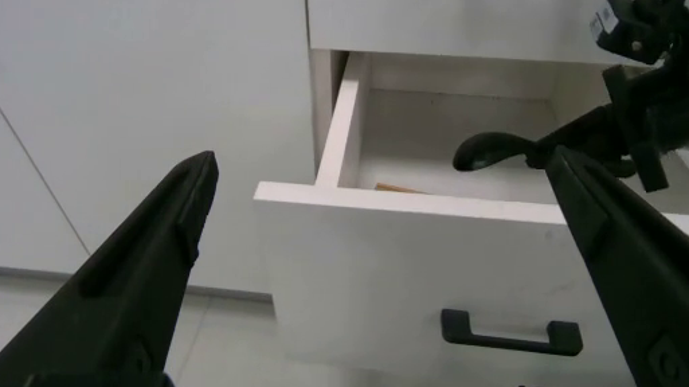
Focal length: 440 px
In this picture, how far from the camera is the drawer at (395, 218)? Measure in centimetres. Leave out the unit.
Answer:
27.6
Can you tell how far pixel (208, 253) is from the camera? Measure in centimetres. Leave out the unit.
Answer:
63.2
Can you tell how far pixel (460, 199) is from the camera? Measure in centimetres. Leave out the unit.
Answer:
27.6
Estimate the distance between the camera and pixel (654, 164). Measure in centimetres. Leave out the unit.
Answer:
31.3
Check whether pixel (398, 293) lies at a greater depth than pixel (70, 237).
Answer:
no
